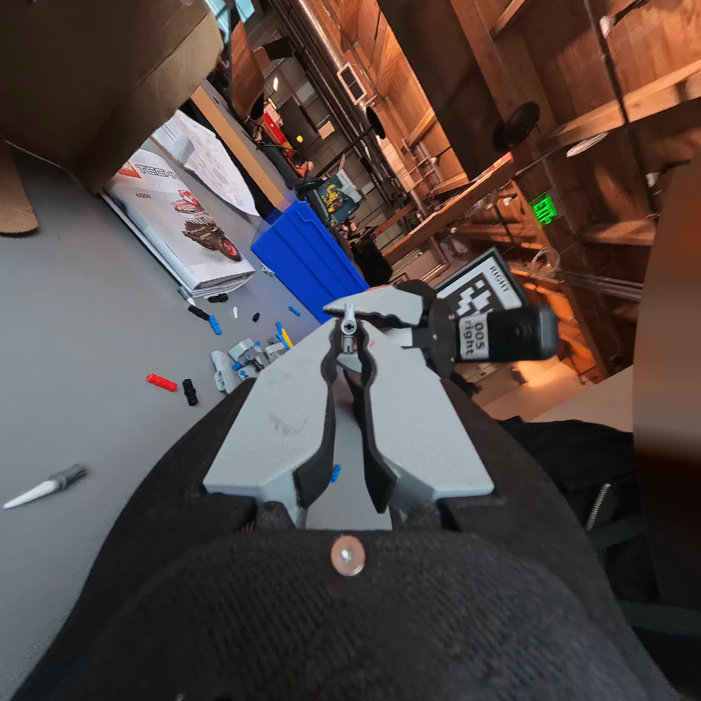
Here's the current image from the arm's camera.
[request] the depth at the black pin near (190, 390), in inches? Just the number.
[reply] 6.7
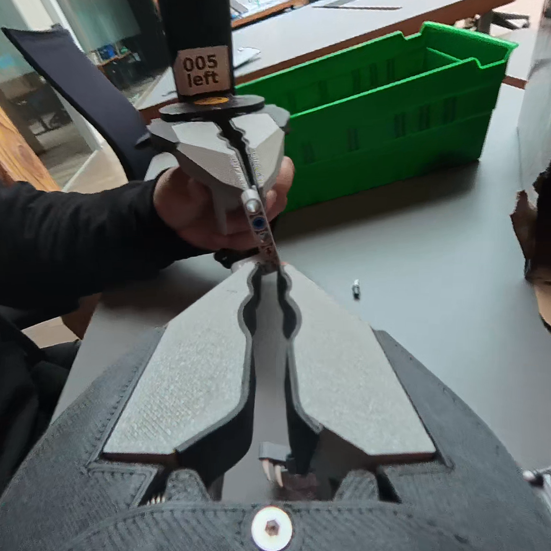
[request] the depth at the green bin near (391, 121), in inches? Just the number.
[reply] 13.4
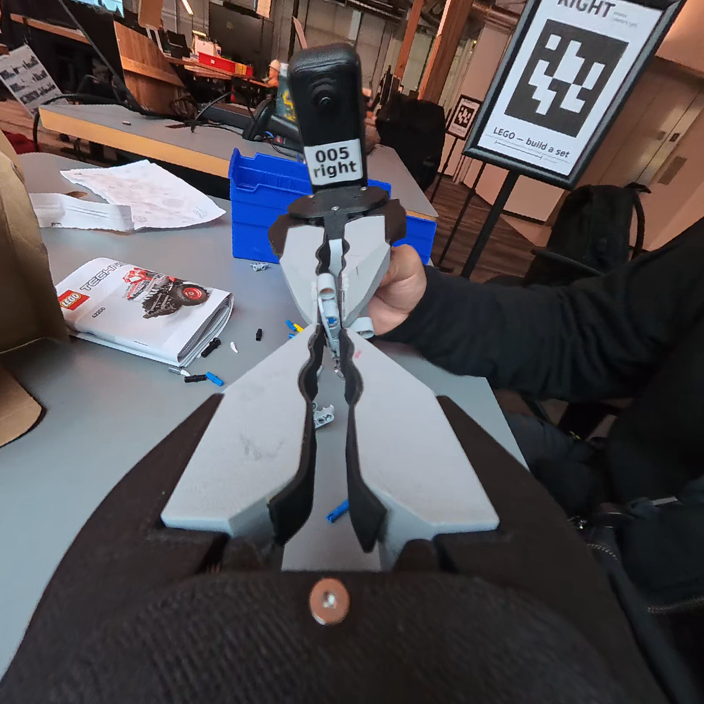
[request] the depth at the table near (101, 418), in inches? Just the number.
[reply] 8.6
